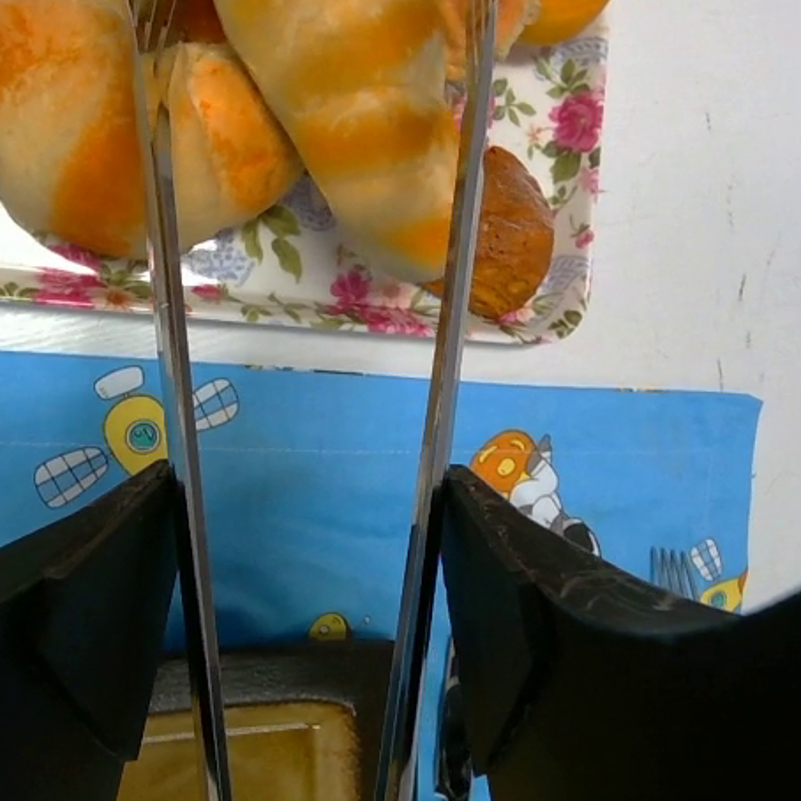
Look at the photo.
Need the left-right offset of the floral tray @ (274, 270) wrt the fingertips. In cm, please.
1.7 centimeters left, more or less.

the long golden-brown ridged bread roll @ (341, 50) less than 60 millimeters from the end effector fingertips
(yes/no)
No

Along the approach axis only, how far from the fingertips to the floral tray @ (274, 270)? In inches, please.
About 4.3 inches.

